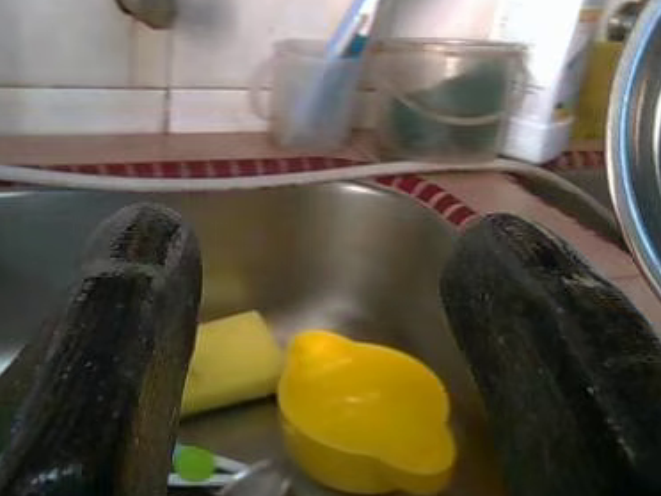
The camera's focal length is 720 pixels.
<question>Hey, how wide's the yellow cup at pixel (365, 416)? Tell me briefly.</question>
<answer>10.5 centimetres wide.</answer>
<question>If I'm looking through this camera, how far away is the yellow cup at pixel (365, 416)? Tell me briefly.</question>
<answer>Around 43.3 centimetres.</answer>
